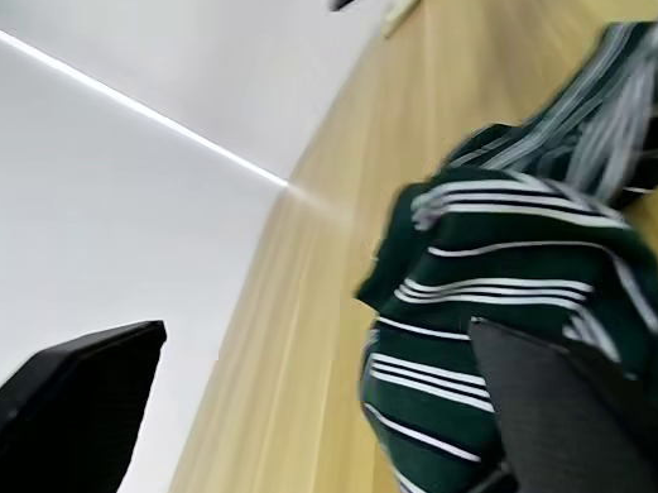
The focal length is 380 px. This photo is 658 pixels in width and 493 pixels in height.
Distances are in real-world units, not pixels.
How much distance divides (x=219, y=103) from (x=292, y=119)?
0.176 meters

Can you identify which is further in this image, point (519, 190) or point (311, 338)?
point (311, 338)

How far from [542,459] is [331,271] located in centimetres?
38.2

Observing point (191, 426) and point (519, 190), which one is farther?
point (191, 426)

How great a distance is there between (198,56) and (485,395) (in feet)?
2.982

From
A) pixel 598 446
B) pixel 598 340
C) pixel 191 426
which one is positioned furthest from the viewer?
pixel 191 426

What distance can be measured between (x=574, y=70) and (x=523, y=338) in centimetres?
24.4

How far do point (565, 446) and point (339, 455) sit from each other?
0.235 m

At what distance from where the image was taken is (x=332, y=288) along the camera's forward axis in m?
0.417

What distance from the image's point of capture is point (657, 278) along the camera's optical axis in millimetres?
143

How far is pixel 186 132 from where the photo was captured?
96.6 cm

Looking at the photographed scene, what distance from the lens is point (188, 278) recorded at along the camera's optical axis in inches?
30.93

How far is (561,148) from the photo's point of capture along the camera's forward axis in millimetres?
208

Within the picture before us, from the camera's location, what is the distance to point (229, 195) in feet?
3.069

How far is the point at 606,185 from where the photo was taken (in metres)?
0.184

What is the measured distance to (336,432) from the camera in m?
0.280

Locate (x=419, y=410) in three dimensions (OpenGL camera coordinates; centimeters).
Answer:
(4.6, -8.2, -18.8)

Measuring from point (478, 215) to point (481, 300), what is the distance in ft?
0.135

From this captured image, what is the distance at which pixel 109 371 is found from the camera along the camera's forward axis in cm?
6.8

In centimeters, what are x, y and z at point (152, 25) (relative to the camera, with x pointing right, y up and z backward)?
(-36.9, 45.5, -82.3)

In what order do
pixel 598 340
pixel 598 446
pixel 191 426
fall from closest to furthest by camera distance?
pixel 598 446 → pixel 598 340 → pixel 191 426

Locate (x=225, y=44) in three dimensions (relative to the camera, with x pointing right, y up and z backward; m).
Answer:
(-0.219, 0.420, -0.839)

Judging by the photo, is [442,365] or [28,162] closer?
[442,365]
